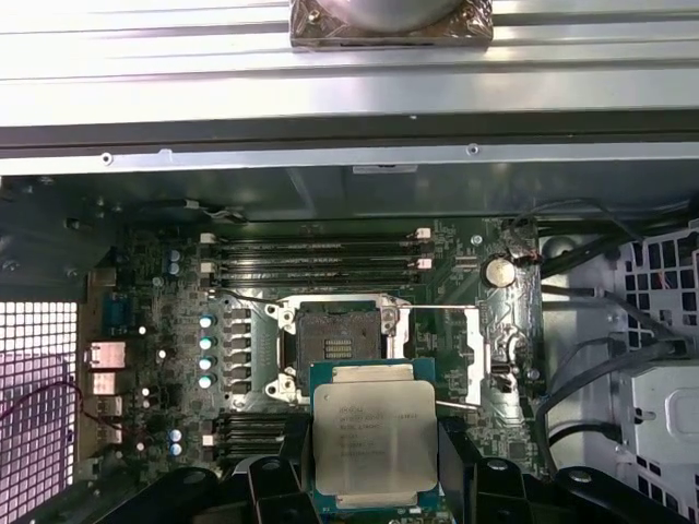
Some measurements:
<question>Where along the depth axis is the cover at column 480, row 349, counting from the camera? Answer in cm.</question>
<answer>25.5</answer>
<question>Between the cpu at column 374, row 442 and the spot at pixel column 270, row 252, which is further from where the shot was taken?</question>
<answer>spot at pixel column 270, row 252</answer>
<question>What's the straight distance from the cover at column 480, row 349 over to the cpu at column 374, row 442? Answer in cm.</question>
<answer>12.6</answer>
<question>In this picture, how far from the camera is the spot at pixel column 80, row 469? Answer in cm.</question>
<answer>26.9</answer>
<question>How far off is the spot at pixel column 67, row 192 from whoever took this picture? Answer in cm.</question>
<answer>21.5</answer>
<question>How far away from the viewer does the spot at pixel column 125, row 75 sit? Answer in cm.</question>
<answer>33.8</answer>
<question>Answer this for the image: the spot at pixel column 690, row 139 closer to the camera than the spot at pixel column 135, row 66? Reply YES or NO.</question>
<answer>YES</answer>
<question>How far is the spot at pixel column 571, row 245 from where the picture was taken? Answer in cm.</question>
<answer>32.1</answer>
